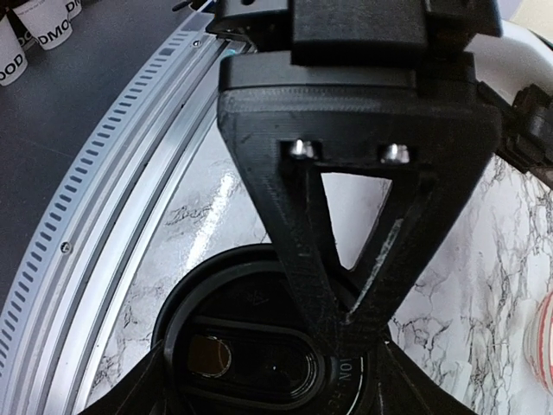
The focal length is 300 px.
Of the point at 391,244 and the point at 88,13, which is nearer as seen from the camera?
the point at 391,244

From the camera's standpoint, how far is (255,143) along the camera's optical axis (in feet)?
0.209

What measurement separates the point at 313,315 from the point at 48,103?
40.5 centimetres

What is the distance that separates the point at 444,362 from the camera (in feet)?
0.581

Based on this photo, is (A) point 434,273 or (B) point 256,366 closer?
(B) point 256,366

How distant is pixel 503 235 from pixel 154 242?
1.005 feet

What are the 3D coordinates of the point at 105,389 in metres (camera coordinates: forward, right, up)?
(0.174, -0.125, -0.140)

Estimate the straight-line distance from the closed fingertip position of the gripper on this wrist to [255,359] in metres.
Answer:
0.006

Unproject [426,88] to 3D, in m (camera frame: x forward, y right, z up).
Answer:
(0.057, 0.035, 0.026)

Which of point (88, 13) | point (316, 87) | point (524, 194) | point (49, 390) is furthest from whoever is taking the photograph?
point (88, 13)

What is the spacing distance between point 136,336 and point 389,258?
197 millimetres

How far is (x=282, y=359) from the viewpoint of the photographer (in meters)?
0.093

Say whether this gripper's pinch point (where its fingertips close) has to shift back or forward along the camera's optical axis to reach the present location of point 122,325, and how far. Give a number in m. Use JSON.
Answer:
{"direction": "forward", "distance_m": 0.102}

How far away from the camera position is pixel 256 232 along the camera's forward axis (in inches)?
8.80

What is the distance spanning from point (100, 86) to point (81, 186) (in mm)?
140

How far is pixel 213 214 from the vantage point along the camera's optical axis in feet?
0.754

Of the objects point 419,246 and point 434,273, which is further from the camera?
point 434,273

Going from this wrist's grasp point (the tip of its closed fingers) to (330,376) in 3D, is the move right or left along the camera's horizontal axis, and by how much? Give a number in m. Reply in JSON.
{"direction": "right", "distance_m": 0.019}

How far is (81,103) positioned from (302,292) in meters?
0.347

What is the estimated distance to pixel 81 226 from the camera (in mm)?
230

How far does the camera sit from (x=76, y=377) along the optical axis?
178 mm

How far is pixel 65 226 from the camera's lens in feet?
0.755

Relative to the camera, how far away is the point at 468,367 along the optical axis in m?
0.174

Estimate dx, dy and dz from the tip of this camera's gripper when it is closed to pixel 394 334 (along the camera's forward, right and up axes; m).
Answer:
(0.096, 0.090, -0.041)

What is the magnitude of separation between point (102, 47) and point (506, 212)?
53.0 centimetres

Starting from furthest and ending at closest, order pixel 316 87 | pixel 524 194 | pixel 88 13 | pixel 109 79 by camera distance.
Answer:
pixel 88 13 > pixel 109 79 > pixel 524 194 > pixel 316 87

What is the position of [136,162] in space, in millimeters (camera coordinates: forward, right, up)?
(254, -123, 40)
